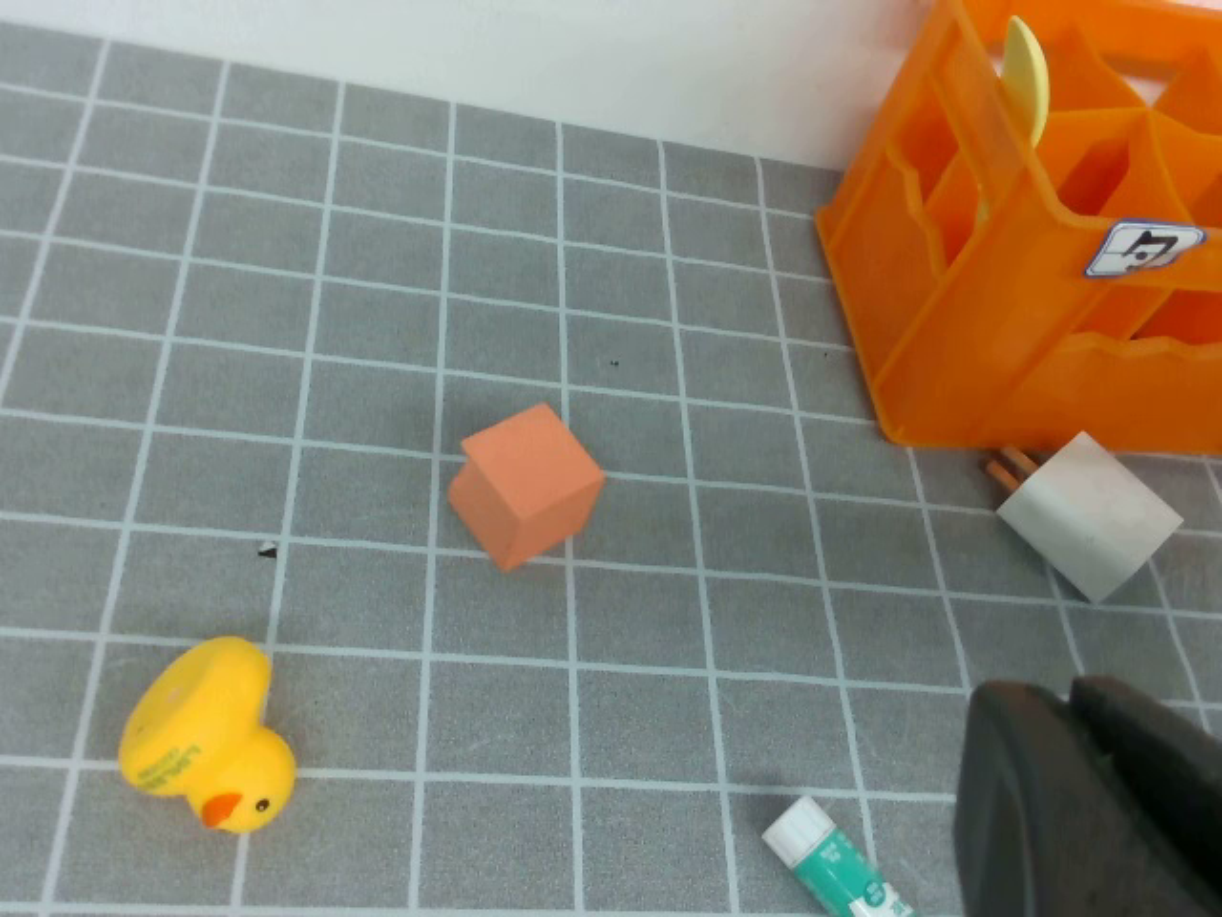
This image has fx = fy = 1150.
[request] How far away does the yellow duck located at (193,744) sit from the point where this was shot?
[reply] Approximately 0.306 m.
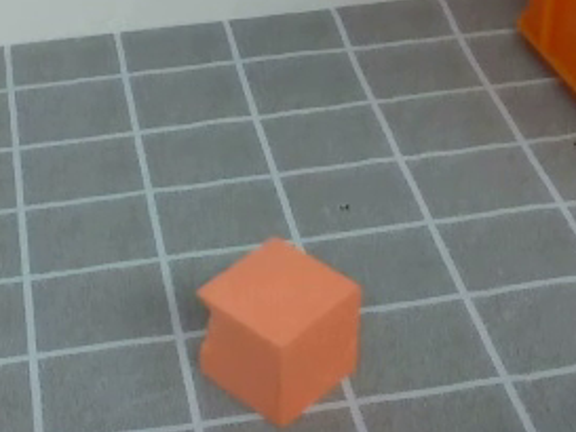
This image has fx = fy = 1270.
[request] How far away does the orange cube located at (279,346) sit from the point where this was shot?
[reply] Approximately 0.370 m.
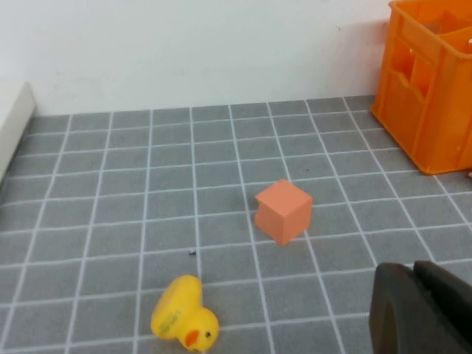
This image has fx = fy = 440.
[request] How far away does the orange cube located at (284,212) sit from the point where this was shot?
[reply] Approximately 0.373 m.
